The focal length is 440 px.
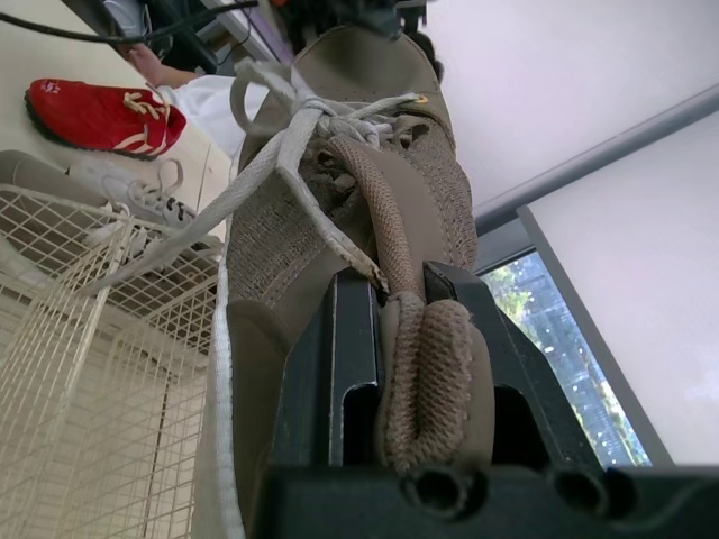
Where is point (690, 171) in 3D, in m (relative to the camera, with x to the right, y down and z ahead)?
(0.659, -0.206, 0.863)

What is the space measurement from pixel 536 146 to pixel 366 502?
3.556 ft

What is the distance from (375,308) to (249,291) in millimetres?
49

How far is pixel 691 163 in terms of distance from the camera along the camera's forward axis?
865 mm

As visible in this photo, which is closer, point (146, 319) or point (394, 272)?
point (394, 272)

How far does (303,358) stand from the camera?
6.6 centimetres

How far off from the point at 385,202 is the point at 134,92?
1.638 feet

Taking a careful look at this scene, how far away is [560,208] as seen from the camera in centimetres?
94.2

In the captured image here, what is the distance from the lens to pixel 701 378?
2.493ft

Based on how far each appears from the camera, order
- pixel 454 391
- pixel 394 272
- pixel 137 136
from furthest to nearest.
pixel 137 136 > pixel 394 272 > pixel 454 391

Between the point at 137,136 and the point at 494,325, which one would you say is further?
the point at 137,136

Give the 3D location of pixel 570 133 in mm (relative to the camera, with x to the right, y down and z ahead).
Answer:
(473, -317, 978)

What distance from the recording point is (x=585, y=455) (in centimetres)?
5.7

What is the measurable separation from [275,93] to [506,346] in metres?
0.11

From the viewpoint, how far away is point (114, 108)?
45.7cm

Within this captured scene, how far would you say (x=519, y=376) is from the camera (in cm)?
6.2

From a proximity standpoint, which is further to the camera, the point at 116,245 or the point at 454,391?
the point at 116,245

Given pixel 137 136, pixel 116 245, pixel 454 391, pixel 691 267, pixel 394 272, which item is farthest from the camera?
pixel 691 267

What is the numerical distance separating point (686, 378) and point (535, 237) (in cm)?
37.6

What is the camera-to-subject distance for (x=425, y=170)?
13.4 centimetres

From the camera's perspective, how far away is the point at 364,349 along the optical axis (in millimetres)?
66

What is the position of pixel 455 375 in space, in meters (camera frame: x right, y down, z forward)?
(0.013, 0.014, 0.060)

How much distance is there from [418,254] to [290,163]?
0.134 ft
